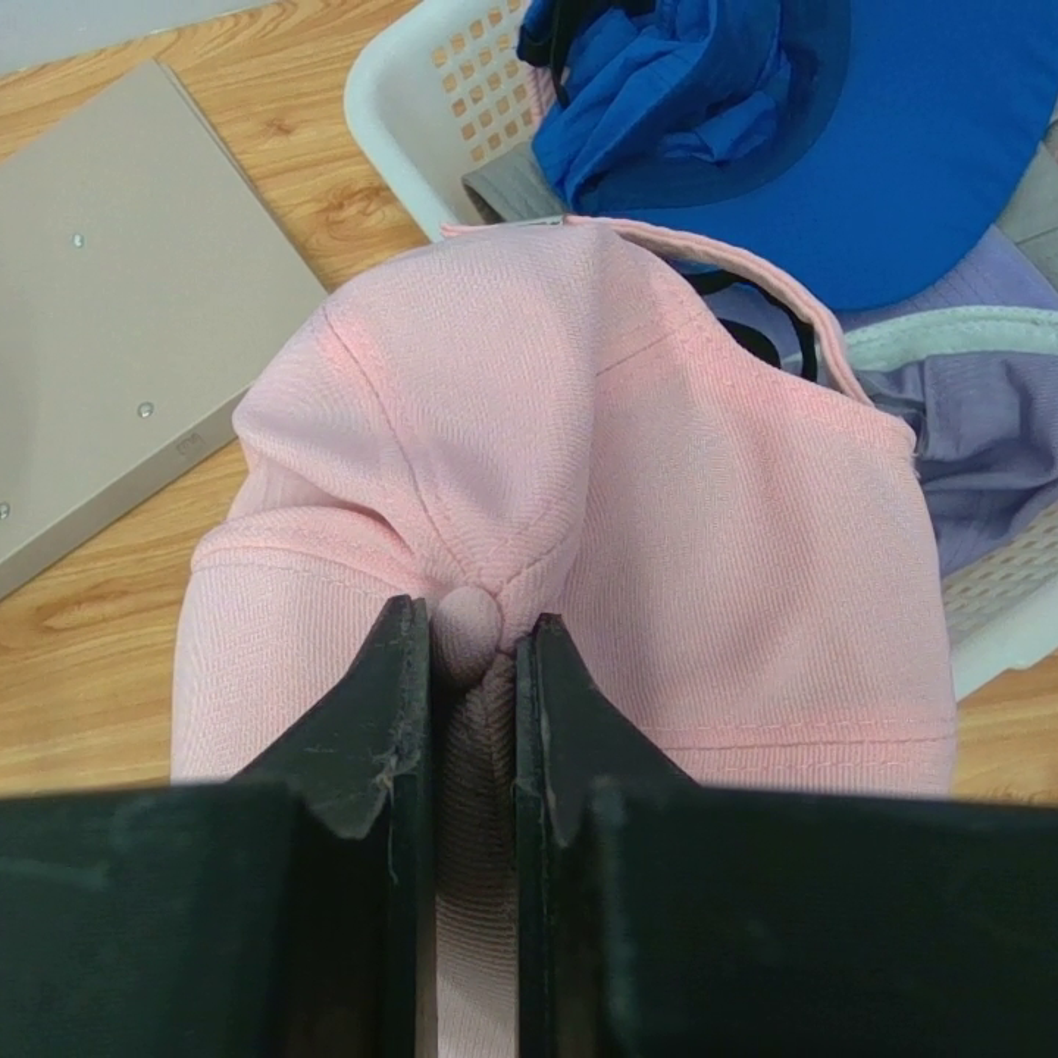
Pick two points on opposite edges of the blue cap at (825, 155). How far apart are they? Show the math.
Physical size ≈ 19.6 cm
Edge pixels: (537, 155), (1032, 155)
Size in pixels = 1032 − 537 = 495 px
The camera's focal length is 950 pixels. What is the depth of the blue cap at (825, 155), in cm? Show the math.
Distance from the camera = focal length × physical size ÷ size in pixels = 950 × 19.6 ÷ 495 = 37.6 cm
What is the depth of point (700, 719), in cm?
15.3
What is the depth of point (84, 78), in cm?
56.1
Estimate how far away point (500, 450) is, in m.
0.139
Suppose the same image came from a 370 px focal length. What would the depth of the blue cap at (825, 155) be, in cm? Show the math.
Distance from the camera = focal length × physical size ÷ size in pixels = 370 × 19.6 ÷ 495 = 14.7 cm
